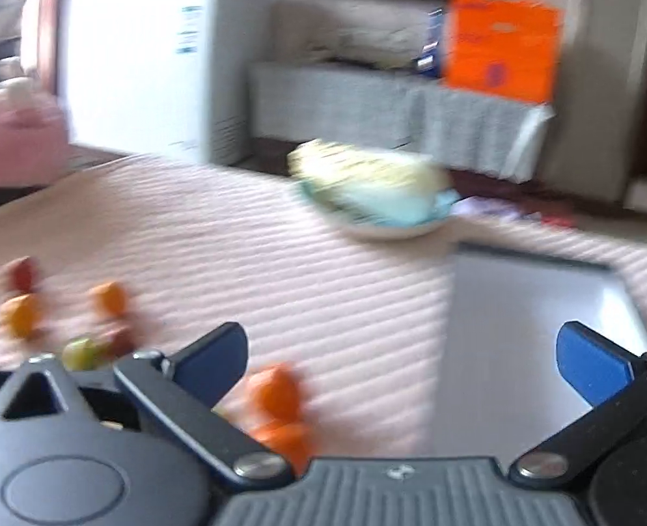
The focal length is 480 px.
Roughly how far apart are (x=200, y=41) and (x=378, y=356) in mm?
1740

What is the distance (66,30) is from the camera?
2004 mm

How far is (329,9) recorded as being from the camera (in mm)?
2110

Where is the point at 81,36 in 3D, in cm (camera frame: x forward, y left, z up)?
(189.0, 119.0, 100.4)

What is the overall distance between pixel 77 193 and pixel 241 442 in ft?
2.105

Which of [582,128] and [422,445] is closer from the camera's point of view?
[422,445]

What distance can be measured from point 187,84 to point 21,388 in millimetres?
1970

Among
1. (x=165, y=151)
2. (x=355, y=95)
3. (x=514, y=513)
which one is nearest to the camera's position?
(x=514, y=513)

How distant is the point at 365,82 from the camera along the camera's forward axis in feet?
5.895

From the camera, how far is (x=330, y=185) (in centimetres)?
58.9

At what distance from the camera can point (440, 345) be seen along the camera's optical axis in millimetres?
377

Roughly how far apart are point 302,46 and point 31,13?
147.1 centimetres

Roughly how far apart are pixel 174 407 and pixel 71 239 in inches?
19.19

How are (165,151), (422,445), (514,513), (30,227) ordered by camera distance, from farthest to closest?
(165,151)
(30,227)
(422,445)
(514,513)

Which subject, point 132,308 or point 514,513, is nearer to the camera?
point 514,513

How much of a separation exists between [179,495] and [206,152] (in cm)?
201.2

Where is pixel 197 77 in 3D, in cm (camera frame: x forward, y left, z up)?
(180.1, 52.7, 72.3)

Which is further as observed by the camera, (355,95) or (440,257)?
(355,95)

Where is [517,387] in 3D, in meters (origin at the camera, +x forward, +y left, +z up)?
(0.328, -0.139, -0.095)

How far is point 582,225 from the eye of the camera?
6.266 ft

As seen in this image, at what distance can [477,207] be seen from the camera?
69.43 inches

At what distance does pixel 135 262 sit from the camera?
466mm

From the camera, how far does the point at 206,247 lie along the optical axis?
1.665 ft
